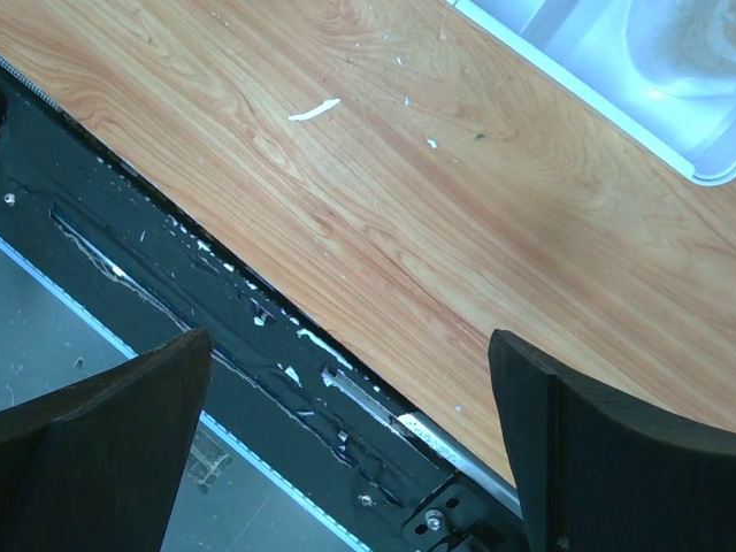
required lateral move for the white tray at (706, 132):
Right.
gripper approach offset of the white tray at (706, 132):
11 centimetres.
